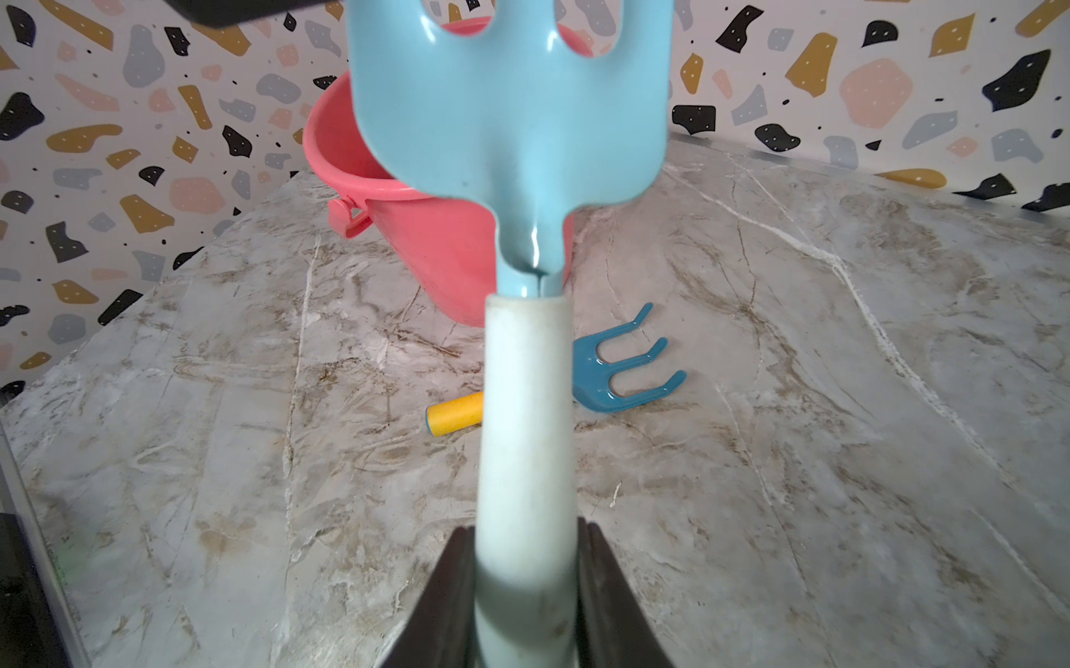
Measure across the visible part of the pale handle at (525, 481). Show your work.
True size ≈ 1.9 cm
Opposite edges: (478, 481), (574, 482)
Apparent size = √((574 − 478)² + (482 − 481)²) = 96 px
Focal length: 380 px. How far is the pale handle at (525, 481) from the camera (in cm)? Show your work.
Depth = focal length × true size / apparent size = 380 × 1.9 / 96 = 7.5 cm
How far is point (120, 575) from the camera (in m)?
0.310
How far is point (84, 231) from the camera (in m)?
0.475
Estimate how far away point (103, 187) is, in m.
0.473
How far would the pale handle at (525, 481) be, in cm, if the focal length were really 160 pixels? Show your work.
Depth = focal length × true size / apparent size = 160 × 1.9 / 96 = 3.2 cm
